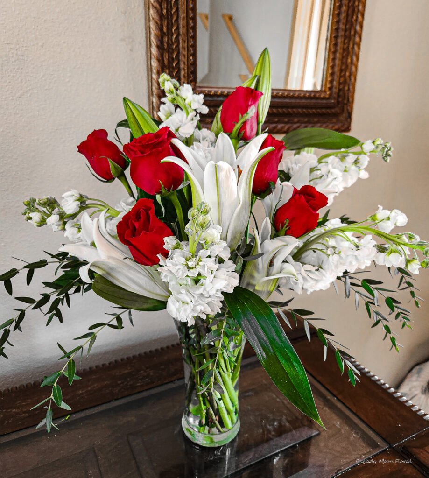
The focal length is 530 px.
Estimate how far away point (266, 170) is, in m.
0.758
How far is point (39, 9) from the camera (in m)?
0.984
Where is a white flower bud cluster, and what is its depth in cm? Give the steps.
Position in the image: (197, 270)
Edge pixels: (192, 323), (204, 205)
Size in pixels = √((204 − 192)² + (323 − 205)²) = 119 px
Real size ≈ 15.9 cm
Distance = focal length × real size ÷ size in pixels = 530 × 15.9 ÷ 119 = 70.8 cm
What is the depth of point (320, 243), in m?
0.846
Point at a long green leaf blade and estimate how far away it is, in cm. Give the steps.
Position in the image: (272, 349)
Edge pixels: (235, 287), (322, 426)
Size in pixels = √((322 − 235)² + (426 − 287)²) = 164 px
Real size ≈ 22.6 cm
Distance = focal length × real size ÷ size in pixels = 530 × 22.6 ÷ 164 = 73.0 cm
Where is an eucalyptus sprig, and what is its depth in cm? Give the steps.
Position in the image: (72, 367)
Edge pixels: (36, 427), (123, 309)
Size in pixels = √((123 − 36)² + (427 − 309)²) = 147 px
Real size ≈ 21.4 cm
Distance = focal length × real size ÷ size in pixels = 530 × 21.4 ÷ 147 = 77.2 cm
